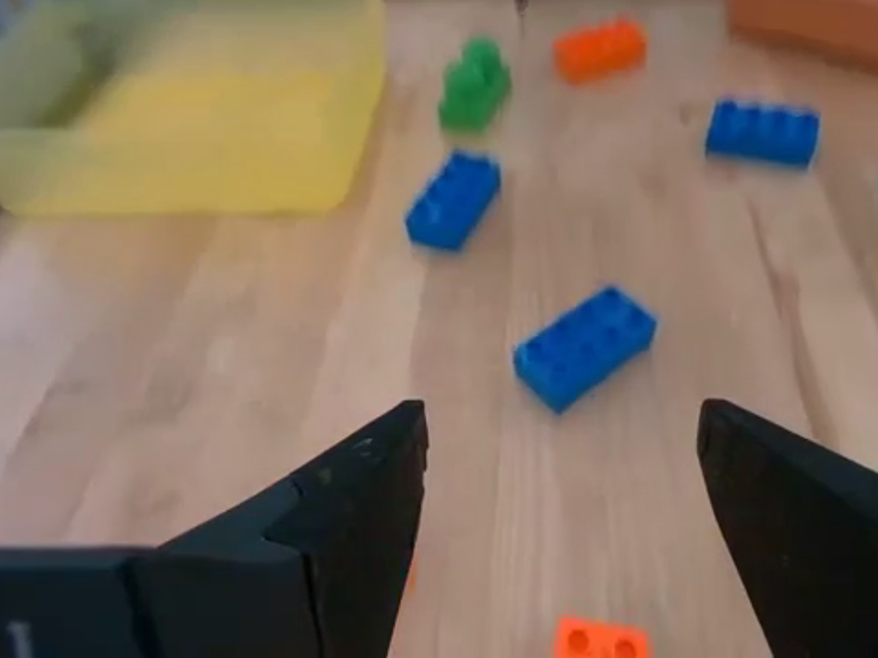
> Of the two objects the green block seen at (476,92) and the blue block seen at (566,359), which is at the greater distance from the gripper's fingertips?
The green block
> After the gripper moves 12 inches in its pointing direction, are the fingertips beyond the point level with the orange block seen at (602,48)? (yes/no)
No
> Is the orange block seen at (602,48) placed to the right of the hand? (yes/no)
Yes
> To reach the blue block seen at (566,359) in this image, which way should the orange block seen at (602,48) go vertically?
Down
